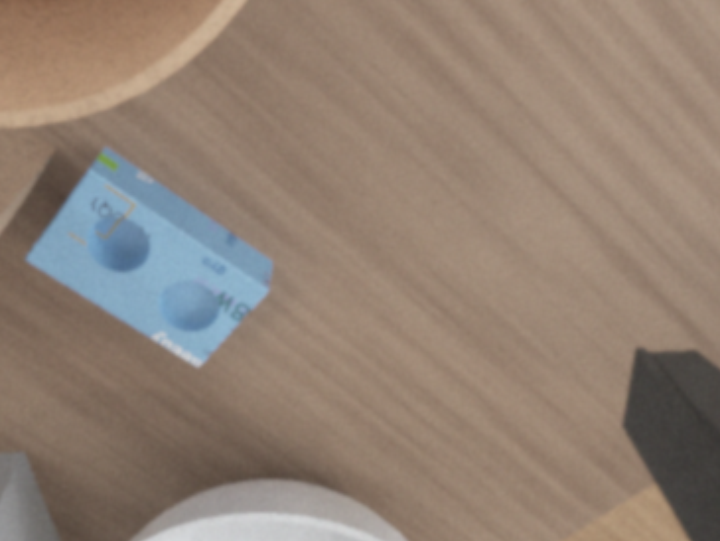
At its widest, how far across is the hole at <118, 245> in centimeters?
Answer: 2
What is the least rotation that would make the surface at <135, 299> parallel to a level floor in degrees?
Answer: 0
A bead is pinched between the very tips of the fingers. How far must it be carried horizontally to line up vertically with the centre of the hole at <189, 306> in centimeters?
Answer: 7
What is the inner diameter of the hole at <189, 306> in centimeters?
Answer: 2
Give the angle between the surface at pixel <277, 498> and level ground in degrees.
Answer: 68
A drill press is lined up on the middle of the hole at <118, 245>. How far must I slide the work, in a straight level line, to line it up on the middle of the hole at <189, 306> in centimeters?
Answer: 3
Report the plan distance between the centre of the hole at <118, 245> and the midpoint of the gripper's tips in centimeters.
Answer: 6
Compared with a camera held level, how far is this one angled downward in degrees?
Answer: 59
